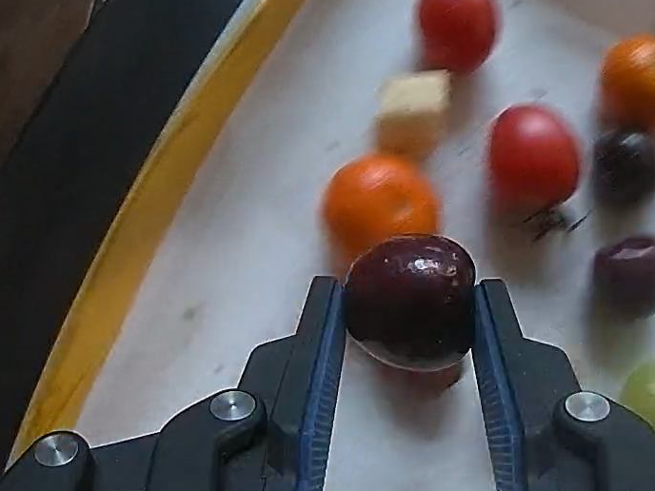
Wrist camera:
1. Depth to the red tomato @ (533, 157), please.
That's 6.8in.
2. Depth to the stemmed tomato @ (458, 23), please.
That's 7.4in.
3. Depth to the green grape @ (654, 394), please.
That's 6.2in.
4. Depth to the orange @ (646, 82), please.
That's 7.3in.
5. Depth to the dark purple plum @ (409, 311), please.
That's 4.5in.
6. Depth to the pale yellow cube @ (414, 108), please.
That's 7.0in.
